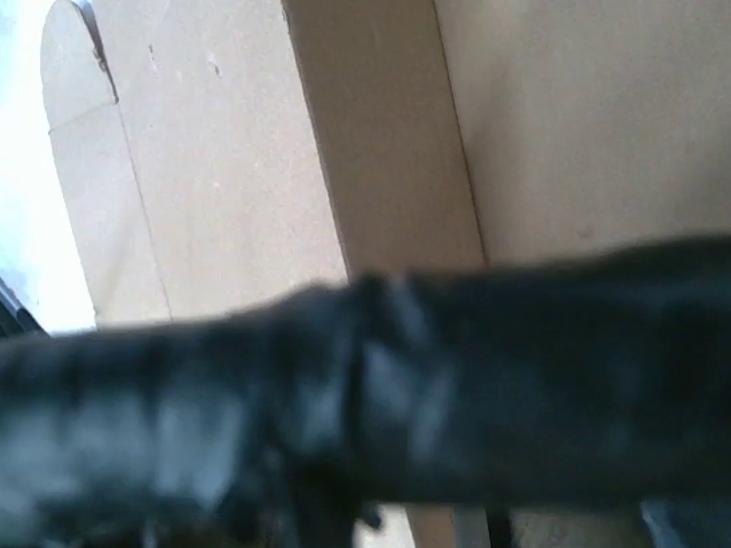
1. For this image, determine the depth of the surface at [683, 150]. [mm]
About 142 mm.
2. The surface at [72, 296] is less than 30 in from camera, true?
yes
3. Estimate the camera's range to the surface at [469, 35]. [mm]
175 mm from the camera.
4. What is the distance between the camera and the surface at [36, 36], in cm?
I'd say 33.6 cm.
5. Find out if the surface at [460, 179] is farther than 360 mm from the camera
no
